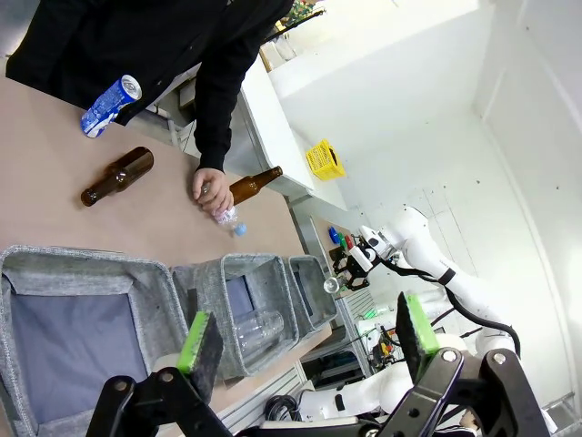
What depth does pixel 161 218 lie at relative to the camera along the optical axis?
630mm

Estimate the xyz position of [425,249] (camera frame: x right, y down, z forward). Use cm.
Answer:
(37.7, 7.4, 87.9)

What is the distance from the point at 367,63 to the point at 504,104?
1433 millimetres

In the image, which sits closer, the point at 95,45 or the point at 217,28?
the point at 95,45

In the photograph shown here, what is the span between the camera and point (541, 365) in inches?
92.70

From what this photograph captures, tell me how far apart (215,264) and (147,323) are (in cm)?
15.3

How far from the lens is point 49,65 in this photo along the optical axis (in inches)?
16.81

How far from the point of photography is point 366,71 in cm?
214.6

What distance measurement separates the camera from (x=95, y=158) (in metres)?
0.513

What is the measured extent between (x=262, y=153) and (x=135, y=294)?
105.2 centimetres

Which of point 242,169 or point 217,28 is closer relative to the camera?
point 217,28

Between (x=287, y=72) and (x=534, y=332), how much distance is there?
3201 mm

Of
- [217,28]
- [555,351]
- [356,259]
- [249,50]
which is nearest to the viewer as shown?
[217,28]

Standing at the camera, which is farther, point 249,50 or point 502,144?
point 502,144

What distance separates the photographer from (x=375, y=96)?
2463 millimetres

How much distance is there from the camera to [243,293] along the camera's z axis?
776 millimetres

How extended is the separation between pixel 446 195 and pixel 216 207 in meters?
2.893

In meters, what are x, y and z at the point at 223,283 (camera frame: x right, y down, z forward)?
(-0.113, 0.099, 0.533)

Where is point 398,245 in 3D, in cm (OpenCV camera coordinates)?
(31.0, 6.3, 92.1)

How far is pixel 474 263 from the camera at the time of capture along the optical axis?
2.862 meters

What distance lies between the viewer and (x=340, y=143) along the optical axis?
3.001m

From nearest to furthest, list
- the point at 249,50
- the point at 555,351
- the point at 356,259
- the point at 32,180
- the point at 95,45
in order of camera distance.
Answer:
the point at 32,180, the point at 95,45, the point at 249,50, the point at 356,259, the point at 555,351

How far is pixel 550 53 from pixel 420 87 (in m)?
1.192
